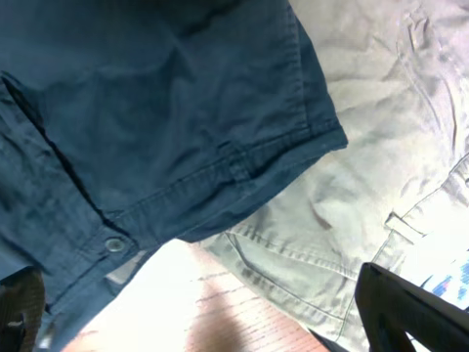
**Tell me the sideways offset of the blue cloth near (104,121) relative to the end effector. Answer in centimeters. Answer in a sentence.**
With respect to the gripper tips, the lateral displacement of the blue cloth near (104,121) is 6.7 centimeters left.

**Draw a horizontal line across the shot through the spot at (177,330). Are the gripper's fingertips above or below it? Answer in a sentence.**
The gripper's fingertips appear above the spot at (177,330) in the shot.

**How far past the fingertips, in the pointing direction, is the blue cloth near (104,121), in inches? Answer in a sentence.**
Looking down the gripper's axis, the fingertips are behind the blue cloth near (104,121) by 5.8 inches.

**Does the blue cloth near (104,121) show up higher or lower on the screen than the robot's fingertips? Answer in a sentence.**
In the frame, the blue cloth near (104,121) appears higher than the robot's fingertips.

